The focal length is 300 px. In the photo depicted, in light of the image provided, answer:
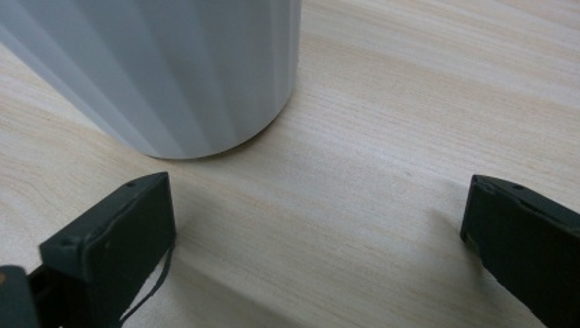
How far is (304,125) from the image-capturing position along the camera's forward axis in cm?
11.7

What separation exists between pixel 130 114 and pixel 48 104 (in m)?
0.072

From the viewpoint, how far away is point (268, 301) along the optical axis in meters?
0.091

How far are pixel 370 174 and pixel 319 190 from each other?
0.064ft

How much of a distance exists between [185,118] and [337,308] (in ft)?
0.234

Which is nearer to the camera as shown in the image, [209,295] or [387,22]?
[209,295]

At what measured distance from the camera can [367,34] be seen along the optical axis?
138mm

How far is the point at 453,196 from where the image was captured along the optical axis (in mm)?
105

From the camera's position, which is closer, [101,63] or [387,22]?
[101,63]

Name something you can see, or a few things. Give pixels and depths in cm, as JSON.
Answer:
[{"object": "metal cup", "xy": [170, 67], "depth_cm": 6.5}]

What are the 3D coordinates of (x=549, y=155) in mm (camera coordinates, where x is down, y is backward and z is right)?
(-3, -111, 98)

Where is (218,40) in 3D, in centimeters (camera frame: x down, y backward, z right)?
(-2.7, -6.4, -1.5)

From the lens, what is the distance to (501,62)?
5.15 inches

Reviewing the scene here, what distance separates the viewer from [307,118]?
118 millimetres

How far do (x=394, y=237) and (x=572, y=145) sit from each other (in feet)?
0.264

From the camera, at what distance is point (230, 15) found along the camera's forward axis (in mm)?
61

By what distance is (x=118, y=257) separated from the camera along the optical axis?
60 mm

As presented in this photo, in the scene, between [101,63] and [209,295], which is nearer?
[101,63]
